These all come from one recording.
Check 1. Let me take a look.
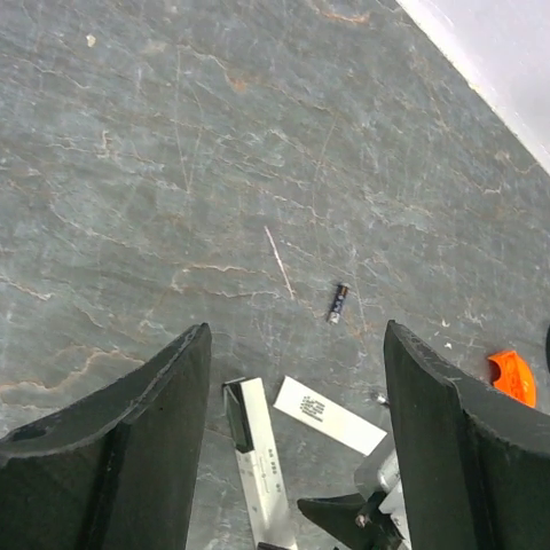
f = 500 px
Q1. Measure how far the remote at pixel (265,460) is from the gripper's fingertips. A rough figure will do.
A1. 26 cm

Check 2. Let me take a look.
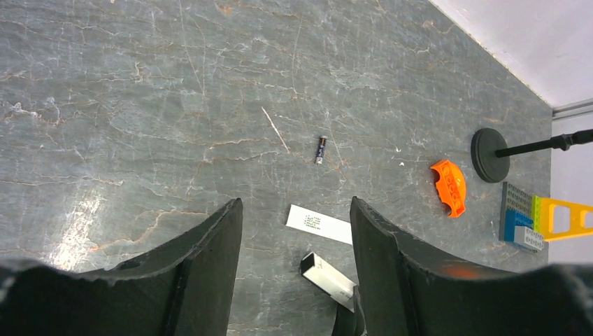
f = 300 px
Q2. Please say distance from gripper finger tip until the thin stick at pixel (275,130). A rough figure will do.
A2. 26 cm

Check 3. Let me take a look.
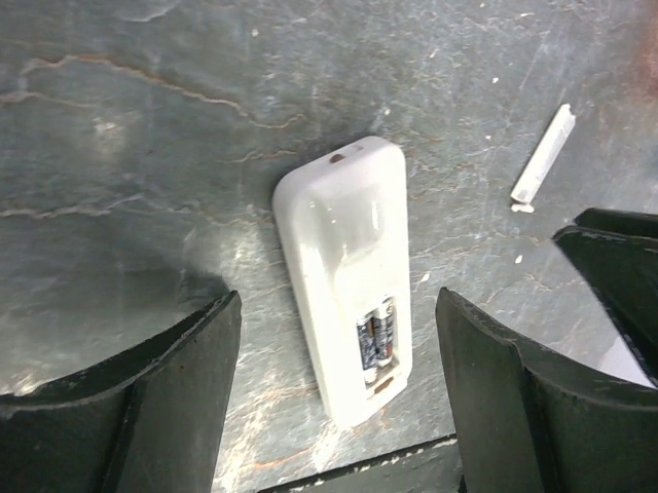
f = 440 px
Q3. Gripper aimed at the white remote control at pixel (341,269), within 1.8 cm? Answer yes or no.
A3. Yes

